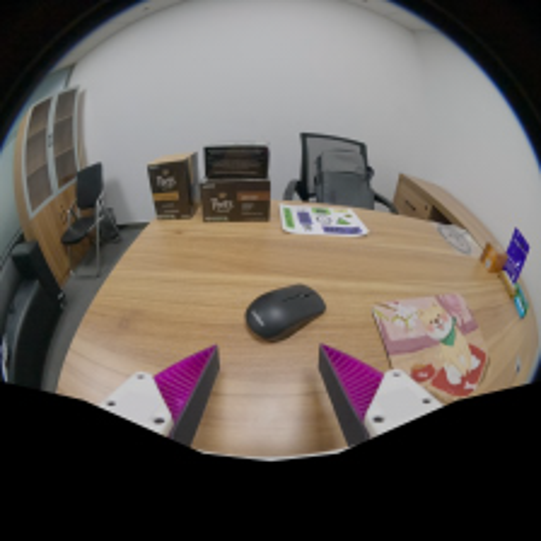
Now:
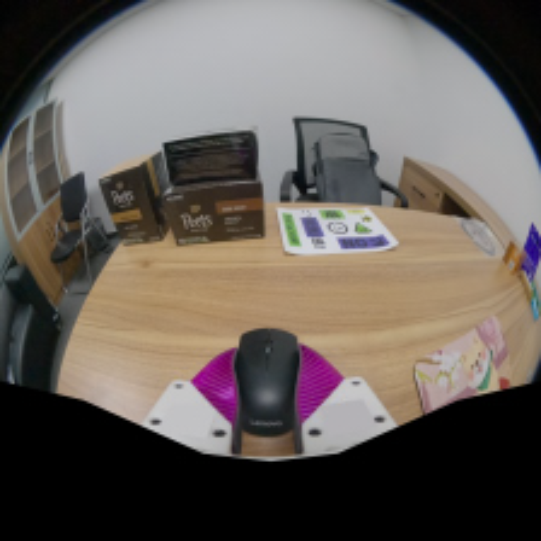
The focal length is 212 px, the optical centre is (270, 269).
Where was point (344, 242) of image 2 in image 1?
[327, 229]
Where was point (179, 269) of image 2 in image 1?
[206, 236]
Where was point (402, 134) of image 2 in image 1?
[401, 151]
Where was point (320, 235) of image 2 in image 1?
[309, 223]
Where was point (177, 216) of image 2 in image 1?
[208, 199]
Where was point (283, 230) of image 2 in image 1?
[283, 218]
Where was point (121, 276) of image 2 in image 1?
[158, 239]
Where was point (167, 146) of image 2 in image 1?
[207, 149]
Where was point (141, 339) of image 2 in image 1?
[175, 275]
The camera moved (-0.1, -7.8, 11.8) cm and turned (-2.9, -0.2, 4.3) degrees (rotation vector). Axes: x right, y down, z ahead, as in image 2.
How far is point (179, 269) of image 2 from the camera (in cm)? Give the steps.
Same point in image 1: (206, 236)
Lens distortion: too large to triangulate
Depth by eye ≈ 28.9 cm
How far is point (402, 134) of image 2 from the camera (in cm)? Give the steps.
Same point in image 1: (401, 151)
Lens distortion: too large to triangulate
Depth by eye ≈ 111.0 cm
